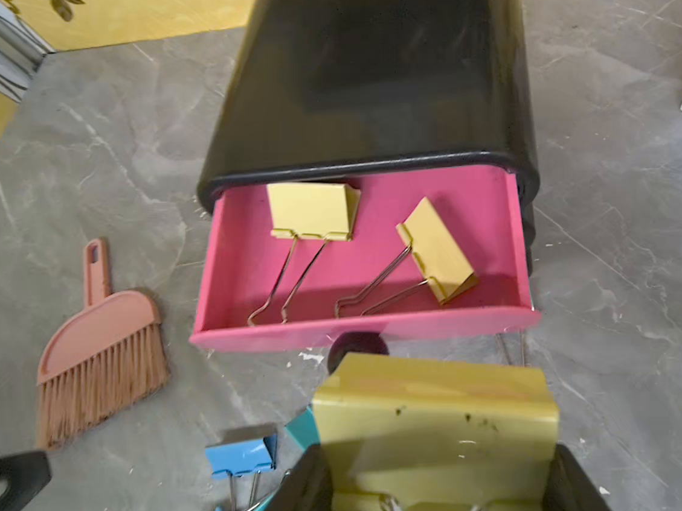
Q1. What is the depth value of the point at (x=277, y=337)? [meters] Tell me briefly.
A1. It's 0.223m away.

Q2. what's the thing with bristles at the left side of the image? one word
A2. brush

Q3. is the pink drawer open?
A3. Yes, it's open

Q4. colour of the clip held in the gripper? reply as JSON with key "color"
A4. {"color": "yellow"}

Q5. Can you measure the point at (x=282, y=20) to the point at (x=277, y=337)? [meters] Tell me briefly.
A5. Estimated: 0.192m.

